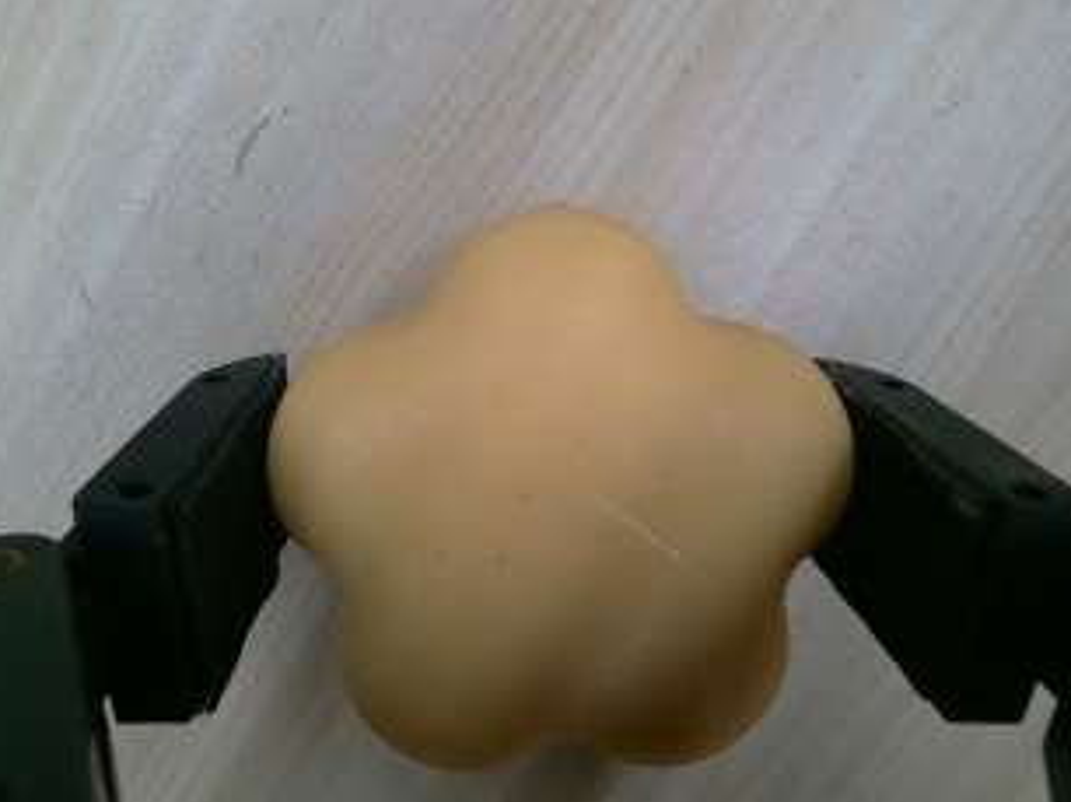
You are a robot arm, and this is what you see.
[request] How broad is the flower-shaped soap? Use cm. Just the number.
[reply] 5.5
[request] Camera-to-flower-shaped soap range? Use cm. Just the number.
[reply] 6.9
